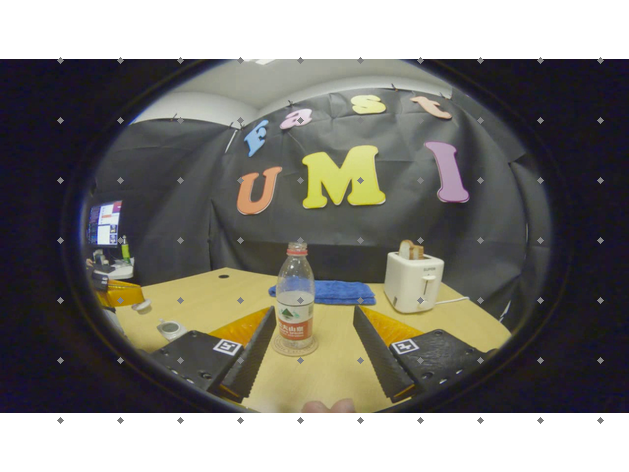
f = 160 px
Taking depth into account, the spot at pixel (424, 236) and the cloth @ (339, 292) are 15.8 in apart.
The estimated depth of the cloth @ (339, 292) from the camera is 19.5 in.
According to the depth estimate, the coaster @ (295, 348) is 9.0 in from the camera.
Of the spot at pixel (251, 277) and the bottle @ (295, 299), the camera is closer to the bottle @ (295, 299).
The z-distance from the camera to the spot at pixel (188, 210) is 35.0 in.
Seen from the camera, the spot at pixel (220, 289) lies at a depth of 20.5 in.
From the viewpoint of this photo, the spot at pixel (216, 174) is 42.9 in away.
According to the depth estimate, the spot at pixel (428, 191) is 18.5 in from the camera.
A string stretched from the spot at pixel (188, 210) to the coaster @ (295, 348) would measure 49.2 in.
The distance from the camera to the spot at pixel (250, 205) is 34.9 in.
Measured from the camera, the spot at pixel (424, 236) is 19.8 in away.
